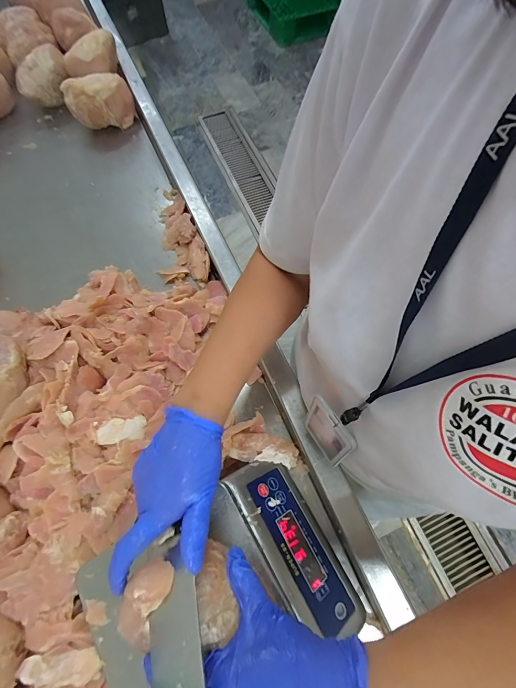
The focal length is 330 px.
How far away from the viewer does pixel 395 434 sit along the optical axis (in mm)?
258

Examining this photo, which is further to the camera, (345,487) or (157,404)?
(157,404)

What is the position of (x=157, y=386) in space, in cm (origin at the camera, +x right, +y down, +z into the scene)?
(-15.8, 6.7, 52.3)

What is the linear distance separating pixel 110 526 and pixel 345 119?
0.493 m

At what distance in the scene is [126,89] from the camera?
75.2cm

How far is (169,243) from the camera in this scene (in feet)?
2.145

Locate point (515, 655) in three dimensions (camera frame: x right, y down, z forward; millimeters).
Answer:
(178, 215, 229)

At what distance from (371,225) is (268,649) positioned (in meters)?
0.309

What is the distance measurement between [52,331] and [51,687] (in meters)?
0.432

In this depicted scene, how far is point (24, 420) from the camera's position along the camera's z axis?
44.2 cm

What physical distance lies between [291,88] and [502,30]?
2474 mm

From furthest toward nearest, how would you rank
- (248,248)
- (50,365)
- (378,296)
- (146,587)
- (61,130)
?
1. (248,248)
2. (61,130)
3. (50,365)
4. (146,587)
5. (378,296)

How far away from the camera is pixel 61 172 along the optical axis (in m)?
0.747

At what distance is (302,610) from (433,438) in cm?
27.4

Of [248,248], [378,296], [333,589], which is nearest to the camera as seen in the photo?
[378,296]

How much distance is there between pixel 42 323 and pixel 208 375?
13.92 inches

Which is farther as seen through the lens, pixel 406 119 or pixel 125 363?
pixel 125 363

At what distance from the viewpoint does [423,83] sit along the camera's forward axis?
0.176 m

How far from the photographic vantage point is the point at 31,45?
2.807ft

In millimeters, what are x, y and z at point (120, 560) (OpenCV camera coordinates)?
(-114, 179, 274)

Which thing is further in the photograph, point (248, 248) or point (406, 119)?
point (248, 248)

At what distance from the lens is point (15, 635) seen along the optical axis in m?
0.368

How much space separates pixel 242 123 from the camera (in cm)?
199.2
